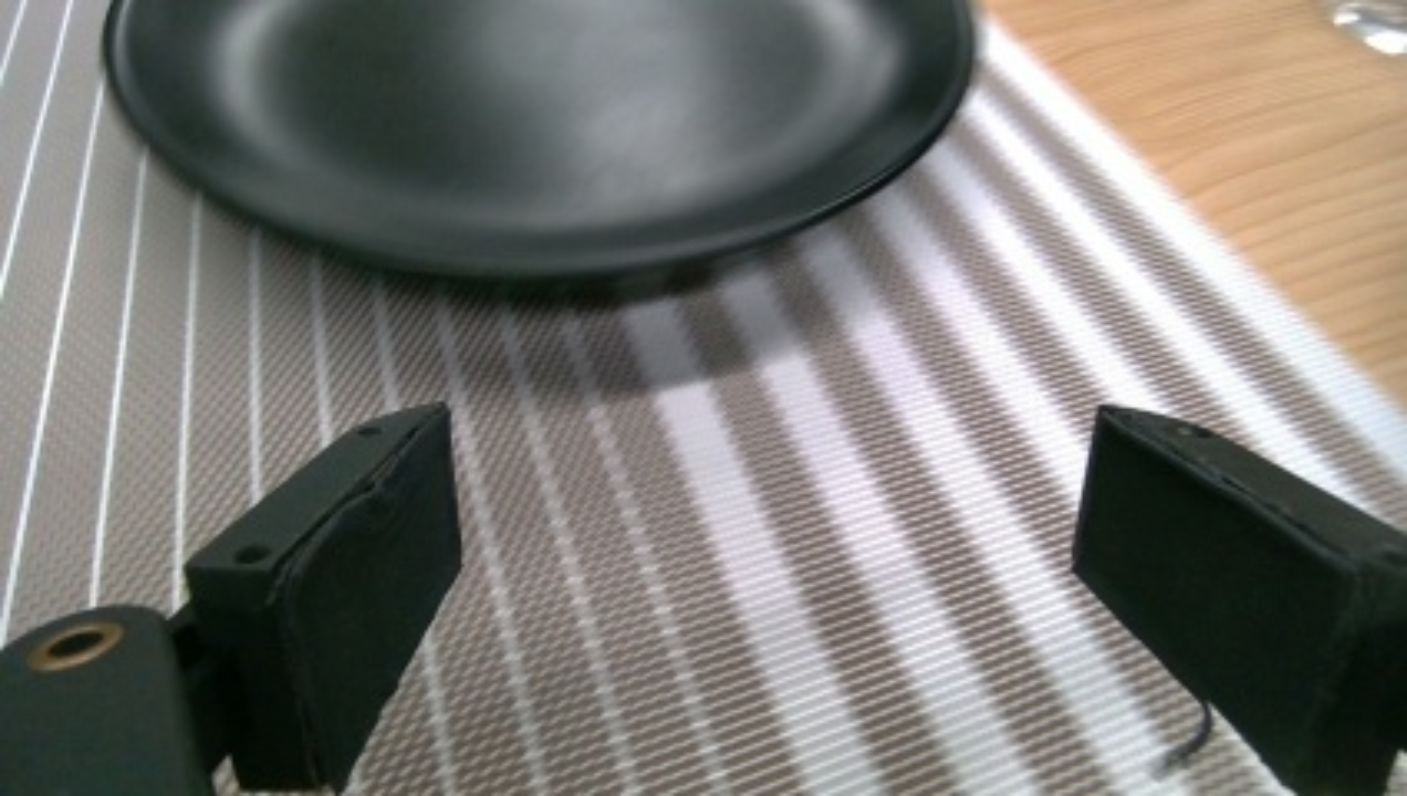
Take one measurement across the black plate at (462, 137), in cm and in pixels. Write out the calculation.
True size ≈ 15.8 cm
Edges: (150, 139), (930, 139)
Size in the image = 930 − 150 = 780 px
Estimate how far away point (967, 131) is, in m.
0.20
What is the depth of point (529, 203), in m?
0.17
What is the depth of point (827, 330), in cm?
15.9
